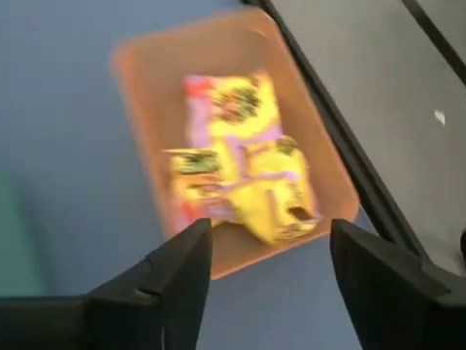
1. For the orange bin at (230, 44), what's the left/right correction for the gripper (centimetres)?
2.3cm left
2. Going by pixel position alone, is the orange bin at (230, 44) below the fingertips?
no
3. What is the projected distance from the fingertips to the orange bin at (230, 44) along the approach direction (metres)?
0.190m
